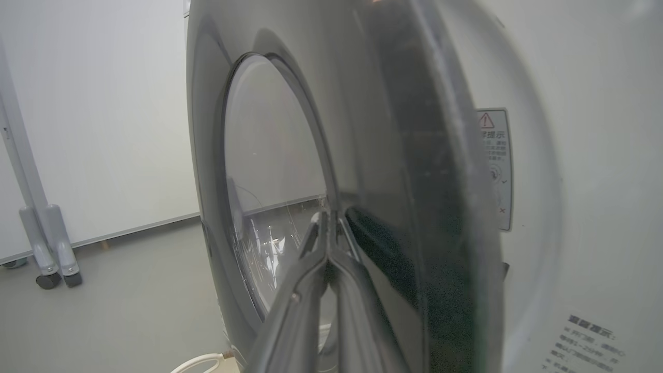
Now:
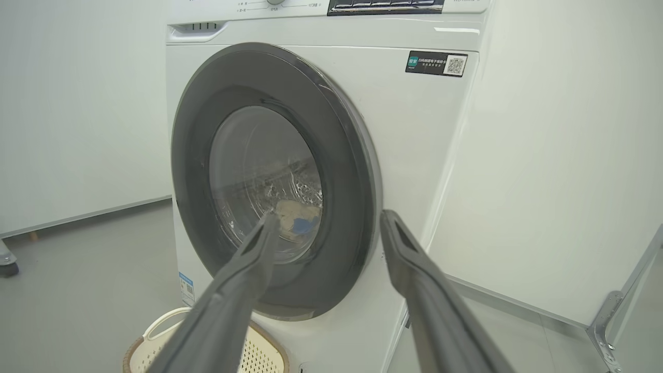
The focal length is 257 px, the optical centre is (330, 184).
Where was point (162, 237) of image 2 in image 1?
[185, 264]
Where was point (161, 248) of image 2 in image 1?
[182, 278]
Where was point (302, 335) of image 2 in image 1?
out of view
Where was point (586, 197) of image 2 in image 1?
out of view
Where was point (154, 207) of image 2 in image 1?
[182, 228]
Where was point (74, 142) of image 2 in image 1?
[95, 164]
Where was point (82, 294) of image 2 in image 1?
[86, 338]
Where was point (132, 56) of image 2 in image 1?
[151, 69]
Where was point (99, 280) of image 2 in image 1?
[108, 320]
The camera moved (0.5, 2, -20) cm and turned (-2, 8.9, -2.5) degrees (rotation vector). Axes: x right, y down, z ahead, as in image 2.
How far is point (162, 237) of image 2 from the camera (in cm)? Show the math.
Match in image 1: (185, 264)
Lens distortion: small
With the camera's turn undone = (185, 264) rotated by (2, -8.9, 2.5) degrees = (125, 255)
Parallax in x = 125 − 162 = -37 px
Pixels from centre = 125 − 330 = -205 px
Depth = (focal length × move right − pixels from centre × move ahead) / parallax = (257 × 0.5 − (-205) × (-20)) / (-37) = (128.5 − 4100) / (-37) = -3971.5 / (-37) = 107.3 cm
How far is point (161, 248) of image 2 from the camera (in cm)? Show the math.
Match in image 1: (182, 278)
Lens distortion: small
With the camera's turn undone = (182, 278) rotated by (2, -8.9, 2.5) degrees = (121, 270)
Parallax in x = 121 − 161 = -40 px
Pixels from centre = 121 − 330 = -209 px
Depth = (focal length × move right − pixels from centre × move ahead) / parallax = (257 × 0.5 − (-209) × (-20)) / (-40) = (128.5 − 4180) / (-40) = -4051.5 / (-40) = 101.3 cm
